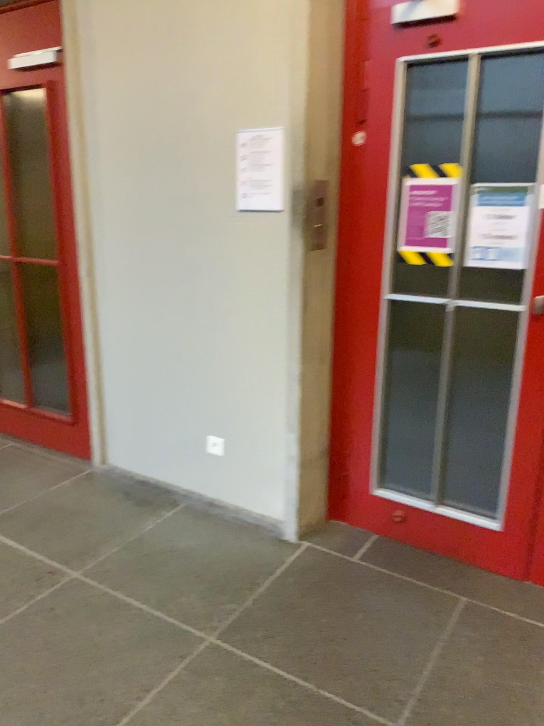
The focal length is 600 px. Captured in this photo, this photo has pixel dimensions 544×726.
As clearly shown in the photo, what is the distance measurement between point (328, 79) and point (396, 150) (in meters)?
0.36

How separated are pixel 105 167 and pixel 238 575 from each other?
192 centimetres

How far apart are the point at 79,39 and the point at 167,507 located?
2206 millimetres

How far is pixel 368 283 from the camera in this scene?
2484 millimetres

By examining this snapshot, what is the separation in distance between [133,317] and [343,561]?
1481 mm

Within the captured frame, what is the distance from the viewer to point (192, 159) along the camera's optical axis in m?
2.56

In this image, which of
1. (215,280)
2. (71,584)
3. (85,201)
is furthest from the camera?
(85,201)

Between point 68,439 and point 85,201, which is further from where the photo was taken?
point 68,439

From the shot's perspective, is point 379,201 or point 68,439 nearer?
point 379,201

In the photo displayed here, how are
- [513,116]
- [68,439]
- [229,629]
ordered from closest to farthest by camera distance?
[229,629], [68,439], [513,116]

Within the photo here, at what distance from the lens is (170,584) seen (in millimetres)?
2330

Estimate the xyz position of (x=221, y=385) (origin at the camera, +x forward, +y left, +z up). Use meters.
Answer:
(2.73, 0.23, -0.14)

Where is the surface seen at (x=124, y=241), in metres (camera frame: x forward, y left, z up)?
(2.86, 0.69, 0.54)

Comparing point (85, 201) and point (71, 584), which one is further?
point (85, 201)

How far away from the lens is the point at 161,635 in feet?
6.76

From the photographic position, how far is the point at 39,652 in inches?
77.9

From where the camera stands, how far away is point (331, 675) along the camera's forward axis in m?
1.90

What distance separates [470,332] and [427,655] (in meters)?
2.94

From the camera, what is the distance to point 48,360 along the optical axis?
409 centimetres

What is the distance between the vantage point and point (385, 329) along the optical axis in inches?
99.3

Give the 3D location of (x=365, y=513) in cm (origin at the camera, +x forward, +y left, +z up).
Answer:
(268, -42, -70)

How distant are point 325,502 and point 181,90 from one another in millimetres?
1883

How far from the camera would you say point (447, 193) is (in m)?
2.31
